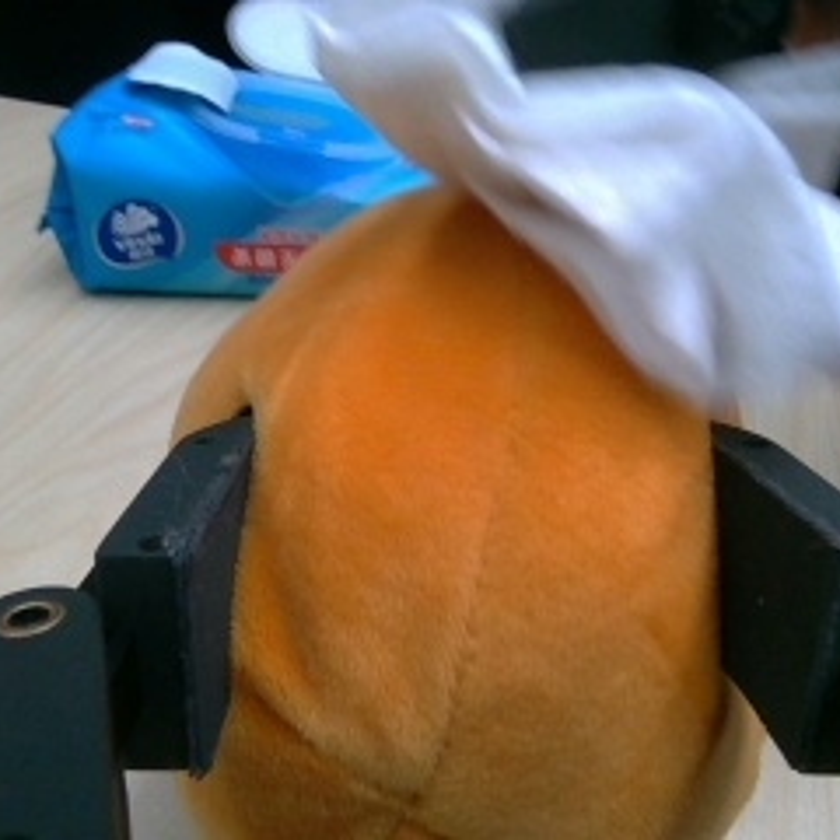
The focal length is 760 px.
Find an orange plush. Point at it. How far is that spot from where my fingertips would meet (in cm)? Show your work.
Where the fingertips would meet: pixel (467, 470), depth ≈ 11.4 cm
Orange plush: pixel (481, 694), depth ≈ 7.4 cm
Forward = object depth - fingertip depth = 7.4 - 11.4 = -4.0 cm
Right of the fingertips ≈ -0.2 cm
Down from the fingertips ≈ 1.9 cm
Total distance = √(forward² + right² + down²) = √((-4.0)² + (-0.2)² + 1.9²) = 4.4 cm
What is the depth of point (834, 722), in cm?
7.3
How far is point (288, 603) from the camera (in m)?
0.08
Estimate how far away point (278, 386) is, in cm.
8.8
